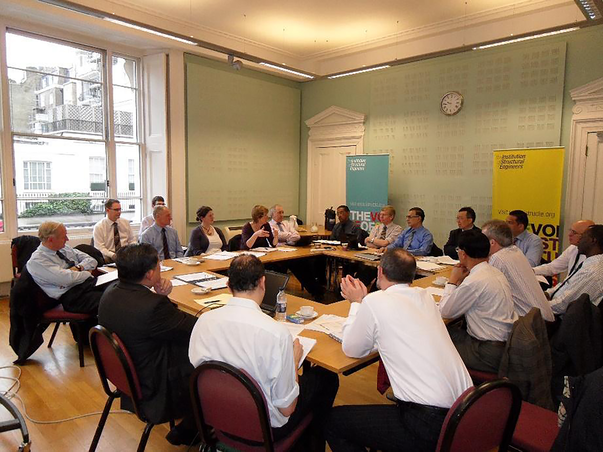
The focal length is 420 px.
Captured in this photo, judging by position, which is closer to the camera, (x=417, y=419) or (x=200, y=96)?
(x=417, y=419)

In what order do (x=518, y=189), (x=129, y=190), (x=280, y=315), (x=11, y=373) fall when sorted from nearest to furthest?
(x=280, y=315)
(x=11, y=373)
(x=518, y=189)
(x=129, y=190)

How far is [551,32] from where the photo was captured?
14.5ft

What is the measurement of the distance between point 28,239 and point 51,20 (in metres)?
3.27

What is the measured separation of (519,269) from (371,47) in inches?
229

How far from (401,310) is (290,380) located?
57 centimetres

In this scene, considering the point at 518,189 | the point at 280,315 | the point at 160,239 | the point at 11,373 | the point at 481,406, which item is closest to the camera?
the point at 481,406

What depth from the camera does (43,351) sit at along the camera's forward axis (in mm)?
4012

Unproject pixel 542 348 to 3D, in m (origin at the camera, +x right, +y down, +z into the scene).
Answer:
(1.33, 0.68, 2.30)

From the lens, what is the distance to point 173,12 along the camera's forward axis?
20.3 feet

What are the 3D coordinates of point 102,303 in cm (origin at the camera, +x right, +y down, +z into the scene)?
(-106, 41, 221)

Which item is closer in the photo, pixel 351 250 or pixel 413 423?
pixel 413 423

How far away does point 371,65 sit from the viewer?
5980mm

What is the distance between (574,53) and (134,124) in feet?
22.1

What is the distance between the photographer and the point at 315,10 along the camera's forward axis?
6055 mm

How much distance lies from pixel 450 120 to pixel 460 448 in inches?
238

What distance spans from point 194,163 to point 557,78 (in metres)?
5.70

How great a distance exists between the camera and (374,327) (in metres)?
1.90

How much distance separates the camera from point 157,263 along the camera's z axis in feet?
7.55

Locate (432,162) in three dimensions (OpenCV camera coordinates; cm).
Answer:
(223, -108, 705)

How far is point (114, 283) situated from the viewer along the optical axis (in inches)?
91.4

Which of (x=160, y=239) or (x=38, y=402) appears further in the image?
(x=160, y=239)

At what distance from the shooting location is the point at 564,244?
579 centimetres
